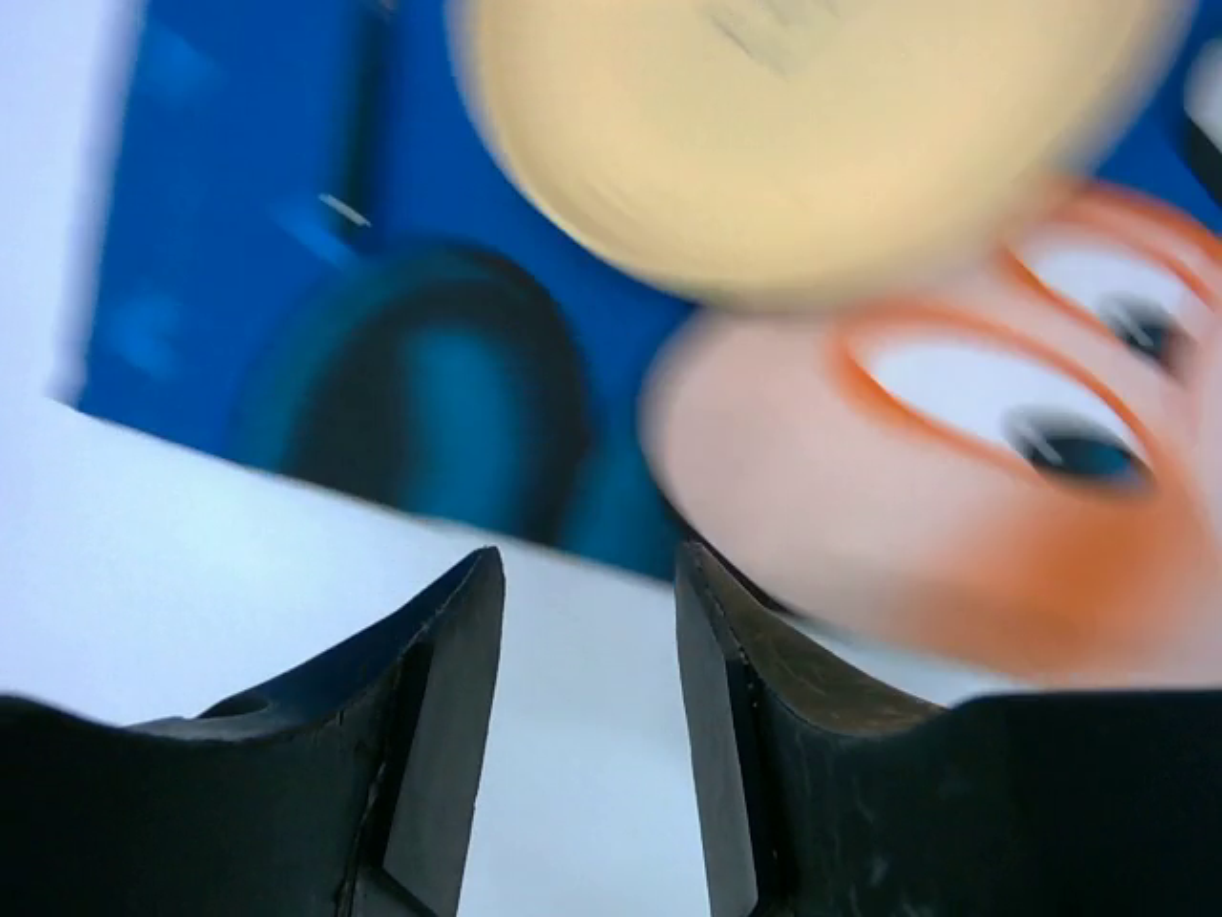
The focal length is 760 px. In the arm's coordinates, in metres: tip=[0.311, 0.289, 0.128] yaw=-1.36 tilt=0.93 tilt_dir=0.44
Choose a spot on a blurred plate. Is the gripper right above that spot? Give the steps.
Blurred plate: pixel (802, 136)
Spot straight below the gripper: (688, 529)
Offset right in the image ≈ 0.038 m
Offset up in the image ≈ 0.117 m
Image right, in the arm's axes = (cos(yaw), sin(yaw)) = (cos(-1.36), sin(-1.36)) = (0.209, -0.978)
Image up, in the arm's axes = (-sin(yaw), cos(yaw)) = (0.978, 0.209)
Move = offset right · image right + offset up · image up = 0.038 · (0.209, -0.978) + 0.117 · (0.978, 0.209) = (0.122, -0.013) m
Target = tip + move = (0.311, 0.289) + (0.122, -0.013) = (0.433, 0.276) m
Distance to move = √(0.122² + (-0.013)²) = 0.123 m
Lined up (within 0.02 m)? 0.123 ≥ 0.02, so no
